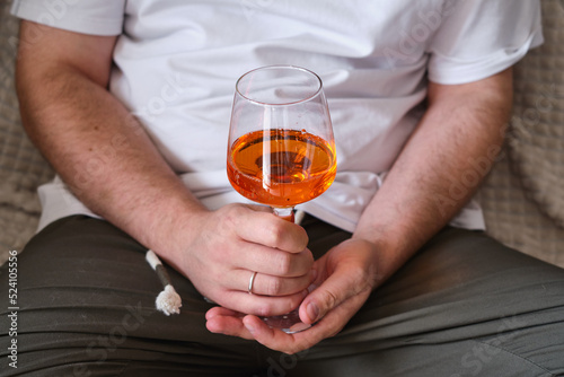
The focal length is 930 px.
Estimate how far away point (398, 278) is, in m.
0.866
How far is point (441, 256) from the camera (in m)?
0.878
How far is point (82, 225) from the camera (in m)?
0.882
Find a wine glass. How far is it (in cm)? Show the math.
Location: (281, 147)
Endpoints: (279, 66), (288, 332)
Span in the image = √((288 − 279)² + (332 − 66)²) = 266 px
Actual span ≈ 20.4 cm
Depth = focal length × actual span / span in the image = 930 × 20.4 / 266 = 71.3 cm
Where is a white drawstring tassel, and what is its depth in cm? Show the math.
Location: (168, 292)
Endpoints: (151, 251), (173, 313)
Span in the image = √((173 − 151)² + (313 − 251)²) = 66 px
Actual span ≈ 5.6 cm
Depth = focal length × actual span / span in the image = 930 × 5.6 / 66 = 78.9 cm
